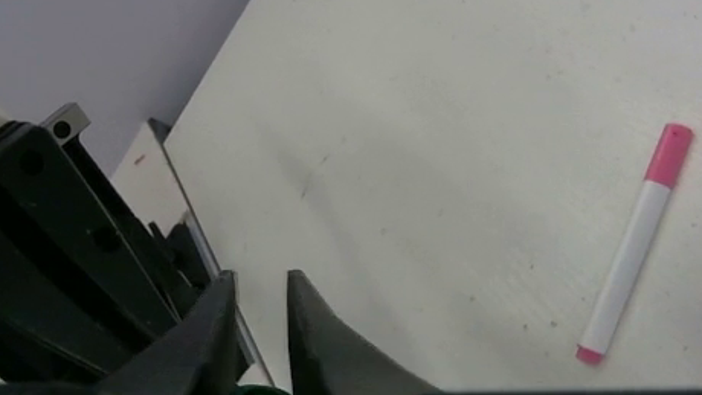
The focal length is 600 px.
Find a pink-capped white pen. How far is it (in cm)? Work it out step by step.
Position in the image: (634, 243)
Opposite edges: (588, 363), (681, 126)
Span in pixels = sqrt((681 - 588)^2 + (363 - 126)^2) = 255 px
Real span ≈ 12.2 cm
Depth = focal length * real span / span in pixels = 600 * 12.2 / 255 = 28.7 cm
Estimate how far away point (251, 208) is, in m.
0.550
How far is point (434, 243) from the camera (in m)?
0.384
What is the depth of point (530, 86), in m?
0.362
